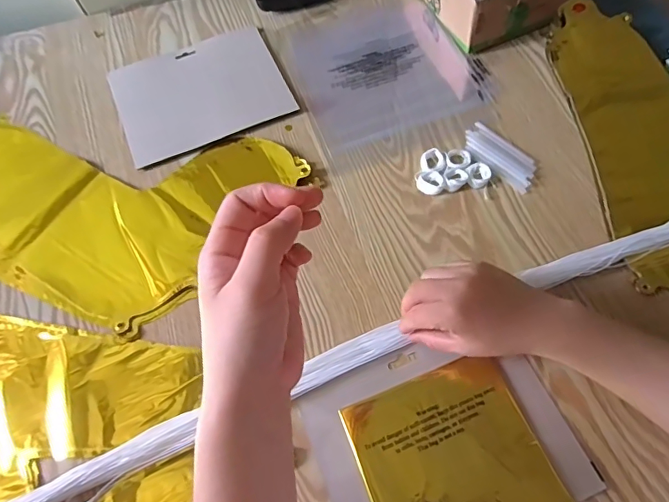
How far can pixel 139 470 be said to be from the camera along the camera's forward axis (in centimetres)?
39.8

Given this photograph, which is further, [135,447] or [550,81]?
[550,81]

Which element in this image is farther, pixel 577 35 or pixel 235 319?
pixel 577 35

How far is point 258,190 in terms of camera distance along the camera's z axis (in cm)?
26.4

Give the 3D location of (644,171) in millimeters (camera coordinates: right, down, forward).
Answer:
(318, -81, 465)

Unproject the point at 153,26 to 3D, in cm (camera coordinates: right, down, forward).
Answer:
(-24.4, -30.7, 68.1)

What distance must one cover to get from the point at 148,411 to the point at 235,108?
352mm

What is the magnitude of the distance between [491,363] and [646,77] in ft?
1.282

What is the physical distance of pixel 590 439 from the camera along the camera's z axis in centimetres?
36.5

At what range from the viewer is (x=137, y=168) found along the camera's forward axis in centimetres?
55.9

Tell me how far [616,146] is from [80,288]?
0.566 m

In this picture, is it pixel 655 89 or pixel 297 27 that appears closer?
pixel 655 89

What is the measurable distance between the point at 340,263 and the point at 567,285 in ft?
0.705

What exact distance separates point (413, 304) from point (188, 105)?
1.272 ft

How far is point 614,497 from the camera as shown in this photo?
0.344 m

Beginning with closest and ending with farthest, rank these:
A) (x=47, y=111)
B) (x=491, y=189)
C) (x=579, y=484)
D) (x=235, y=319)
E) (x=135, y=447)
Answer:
(x=235, y=319) → (x=579, y=484) → (x=135, y=447) → (x=491, y=189) → (x=47, y=111)

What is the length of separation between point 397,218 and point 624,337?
23.5cm

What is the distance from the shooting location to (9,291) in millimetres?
501

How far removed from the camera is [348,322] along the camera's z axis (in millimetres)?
439

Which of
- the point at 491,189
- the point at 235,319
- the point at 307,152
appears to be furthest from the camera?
the point at 307,152

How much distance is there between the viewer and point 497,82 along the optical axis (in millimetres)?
560

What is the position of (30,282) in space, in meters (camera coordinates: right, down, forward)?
(-0.300, 0.032, 0.504)

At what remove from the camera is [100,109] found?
61.5cm
